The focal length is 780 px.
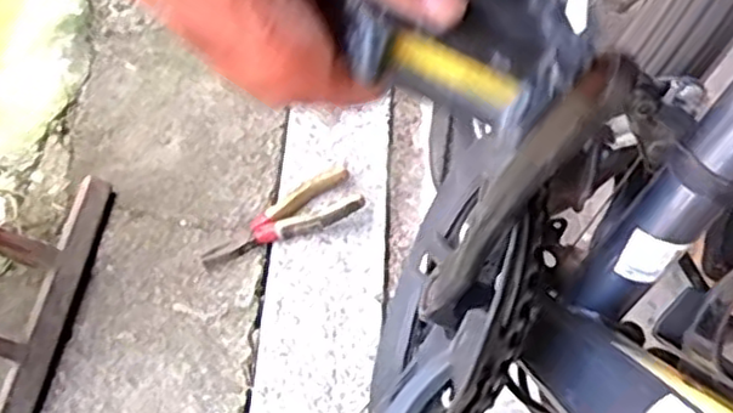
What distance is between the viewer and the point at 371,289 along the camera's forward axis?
29.07 inches

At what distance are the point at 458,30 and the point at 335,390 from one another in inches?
19.90

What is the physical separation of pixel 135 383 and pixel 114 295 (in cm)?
10.5

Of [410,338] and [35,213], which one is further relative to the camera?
[35,213]

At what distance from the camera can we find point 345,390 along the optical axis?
0.678m

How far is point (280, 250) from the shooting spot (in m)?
0.769

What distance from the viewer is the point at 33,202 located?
2.950 feet

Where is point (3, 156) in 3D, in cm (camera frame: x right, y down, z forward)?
(-44.5, -6.2, 95.7)

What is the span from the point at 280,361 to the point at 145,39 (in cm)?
54.2

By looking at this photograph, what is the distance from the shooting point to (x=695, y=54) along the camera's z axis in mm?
390

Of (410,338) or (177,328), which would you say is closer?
(410,338)

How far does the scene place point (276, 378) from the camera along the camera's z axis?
69.4 centimetres

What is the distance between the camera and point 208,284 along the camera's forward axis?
76.7 cm

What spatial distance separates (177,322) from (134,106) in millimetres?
319

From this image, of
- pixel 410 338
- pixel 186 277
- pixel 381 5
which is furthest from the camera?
pixel 186 277

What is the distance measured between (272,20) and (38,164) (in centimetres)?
82.8

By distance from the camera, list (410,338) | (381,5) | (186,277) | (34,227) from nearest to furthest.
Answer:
(381,5), (410,338), (186,277), (34,227)

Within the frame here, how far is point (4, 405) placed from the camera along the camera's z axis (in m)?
0.705

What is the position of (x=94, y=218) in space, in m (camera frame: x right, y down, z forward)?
(-0.290, 0.012, 0.833)

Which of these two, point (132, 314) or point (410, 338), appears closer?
point (410, 338)

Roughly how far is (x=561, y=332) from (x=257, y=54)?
244 millimetres

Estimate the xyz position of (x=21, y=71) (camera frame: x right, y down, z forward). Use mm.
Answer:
(-465, -182, 1053)

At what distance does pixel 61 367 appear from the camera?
752mm
